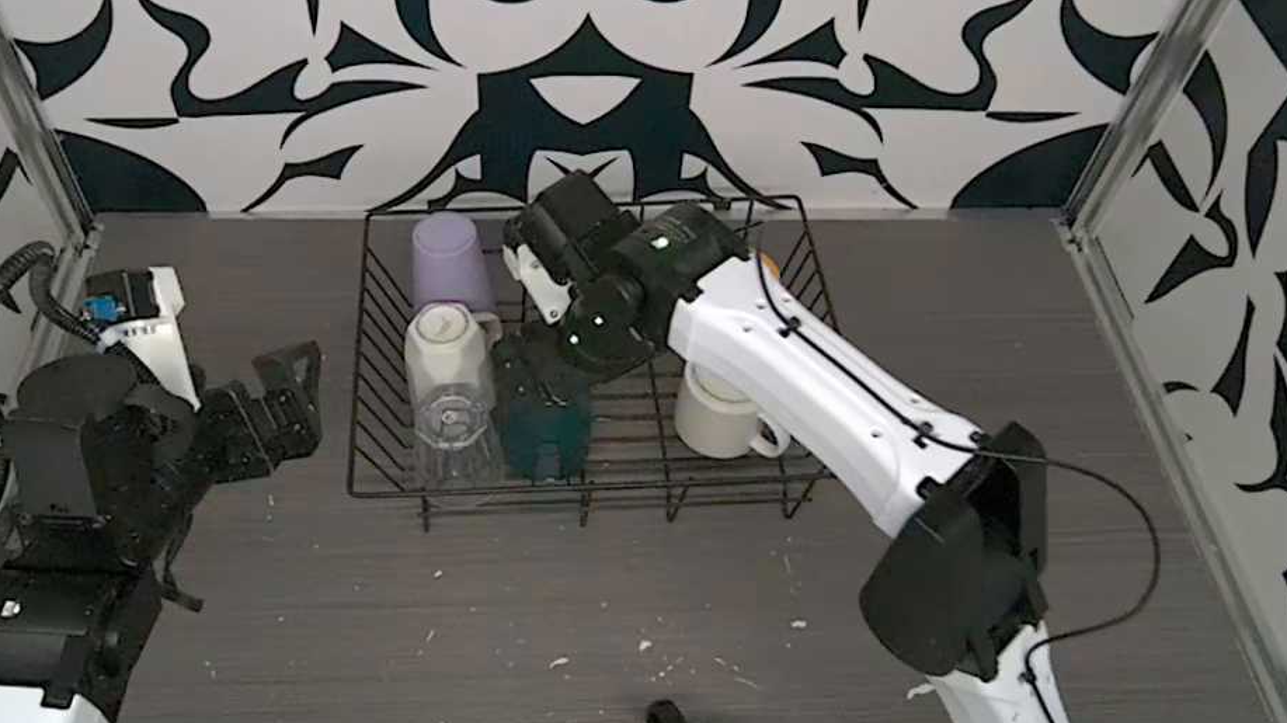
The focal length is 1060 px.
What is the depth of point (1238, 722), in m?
0.890
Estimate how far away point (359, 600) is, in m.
0.930
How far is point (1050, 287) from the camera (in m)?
1.220
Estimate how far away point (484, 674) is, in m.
0.913
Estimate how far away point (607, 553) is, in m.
0.969
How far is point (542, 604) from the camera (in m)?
0.929
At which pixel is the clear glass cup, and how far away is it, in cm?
(455, 449), 92.2 cm
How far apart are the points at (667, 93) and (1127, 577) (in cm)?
73.6
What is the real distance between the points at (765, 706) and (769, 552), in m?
0.147
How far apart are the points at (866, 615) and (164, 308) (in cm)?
44.9
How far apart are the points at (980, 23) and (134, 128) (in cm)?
90.8
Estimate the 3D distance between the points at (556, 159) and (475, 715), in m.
0.621
